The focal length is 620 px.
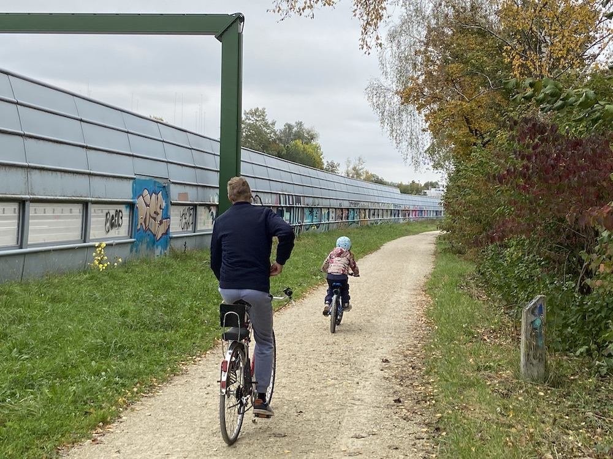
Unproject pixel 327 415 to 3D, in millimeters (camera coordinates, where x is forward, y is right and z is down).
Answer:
(5508, 183, 1654)

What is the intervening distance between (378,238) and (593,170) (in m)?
28.2

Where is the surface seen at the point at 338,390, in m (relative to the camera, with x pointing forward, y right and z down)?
(6.24, 0.32, 1.63)

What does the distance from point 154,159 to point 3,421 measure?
43.5ft

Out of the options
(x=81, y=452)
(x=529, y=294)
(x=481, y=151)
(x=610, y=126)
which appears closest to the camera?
(x=81, y=452)

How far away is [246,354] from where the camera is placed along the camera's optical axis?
5051mm

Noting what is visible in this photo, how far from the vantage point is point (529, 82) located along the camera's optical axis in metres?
4.37

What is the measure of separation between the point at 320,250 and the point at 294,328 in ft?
46.1

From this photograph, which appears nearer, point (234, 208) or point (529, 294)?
point (234, 208)

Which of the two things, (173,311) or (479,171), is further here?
(479,171)

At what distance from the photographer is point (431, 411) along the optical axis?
217 inches

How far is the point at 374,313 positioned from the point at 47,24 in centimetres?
871

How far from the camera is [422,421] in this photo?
17.3 feet

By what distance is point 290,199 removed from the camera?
3045cm

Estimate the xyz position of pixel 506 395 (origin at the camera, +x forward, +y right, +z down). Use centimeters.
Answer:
(588, 190, 158)

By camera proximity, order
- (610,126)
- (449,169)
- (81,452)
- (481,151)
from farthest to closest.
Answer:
(449,169)
(481,151)
(610,126)
(81,452)

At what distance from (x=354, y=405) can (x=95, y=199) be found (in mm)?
10163

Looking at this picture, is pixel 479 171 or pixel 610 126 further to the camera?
pixel 479 171

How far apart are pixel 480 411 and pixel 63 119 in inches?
445

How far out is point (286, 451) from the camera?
4668 mm

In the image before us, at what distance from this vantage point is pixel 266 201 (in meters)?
26.7

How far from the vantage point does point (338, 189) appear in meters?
41.5

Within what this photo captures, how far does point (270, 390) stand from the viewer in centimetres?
555
